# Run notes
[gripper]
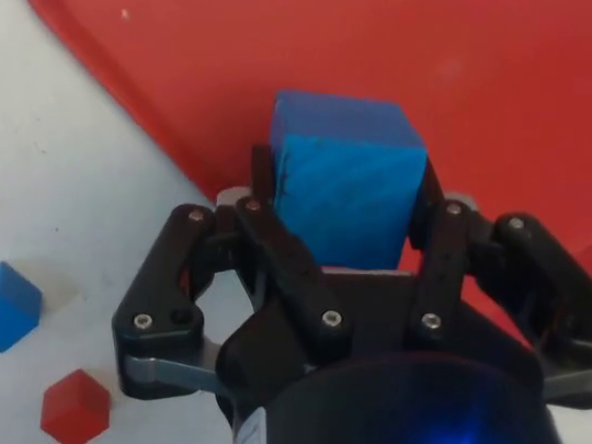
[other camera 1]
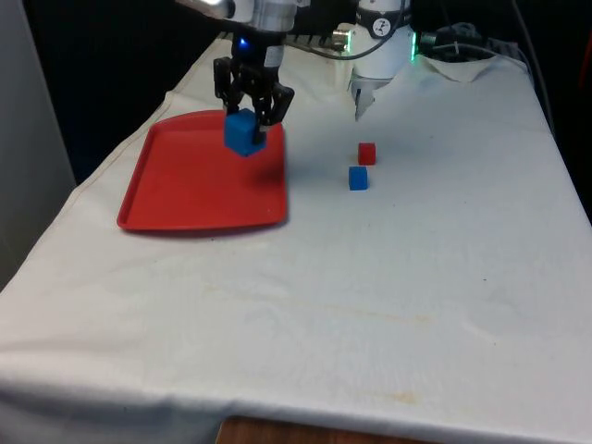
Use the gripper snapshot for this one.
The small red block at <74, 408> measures 4.0 cm across.
